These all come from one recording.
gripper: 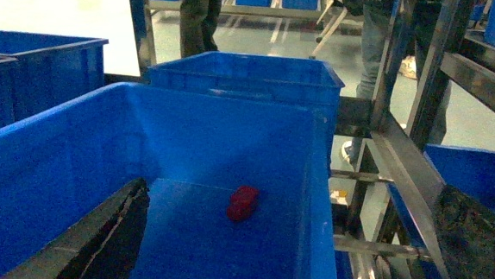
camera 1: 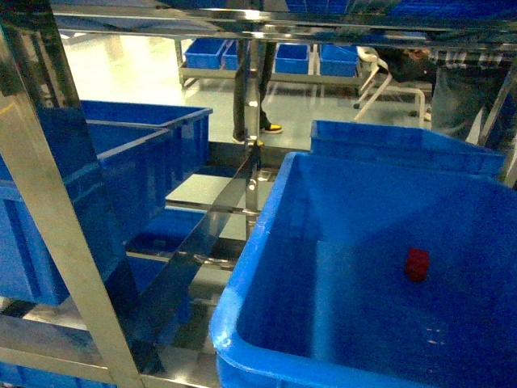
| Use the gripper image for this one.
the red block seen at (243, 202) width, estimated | 44 millimeters |
